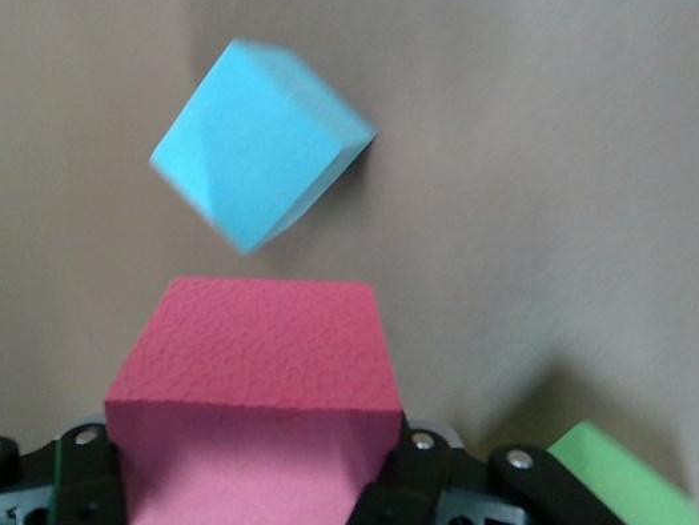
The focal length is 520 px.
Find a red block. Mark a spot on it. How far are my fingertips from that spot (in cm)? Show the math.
Where the fingertips would meet: at (268, 406), depth ~ 16.4 cm
Red block: at (253, 404), depth ~ 10.2 cm
Forward = object depth - fingertip depth = 10.2 - 16.4 = -6.2 cm
Right of the fingertips ~ 0.1 cm
Down from the fingertips ~ -2.4 cm
Distance = sqrt(forward**2 + right**2 + down**2) = sqrt((-6.2)**2 + 0.1**2 + (-2.4)**2) = 6.6 cm
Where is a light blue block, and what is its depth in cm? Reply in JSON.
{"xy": [262, 137], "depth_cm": 19.7}
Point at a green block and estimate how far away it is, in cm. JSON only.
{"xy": [623, 481], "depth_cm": 22.3}
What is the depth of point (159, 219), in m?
0.296
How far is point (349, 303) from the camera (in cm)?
14.2
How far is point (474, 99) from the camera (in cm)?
22.3
